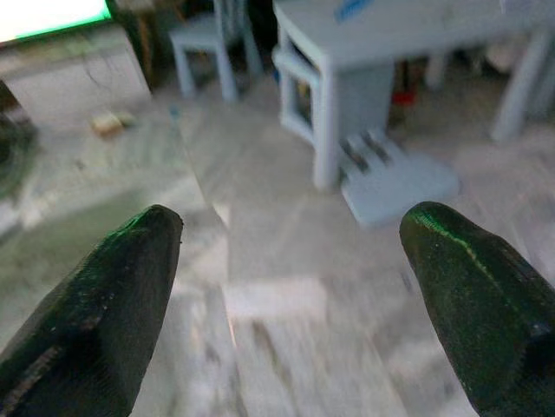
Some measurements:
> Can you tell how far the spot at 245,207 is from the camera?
1.121 m
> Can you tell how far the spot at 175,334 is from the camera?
0.876 m
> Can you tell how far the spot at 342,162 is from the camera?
1.161 m
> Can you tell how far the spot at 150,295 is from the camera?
0.079 m
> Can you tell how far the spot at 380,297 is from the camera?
0.878 m
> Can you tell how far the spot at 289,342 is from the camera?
0.836 m
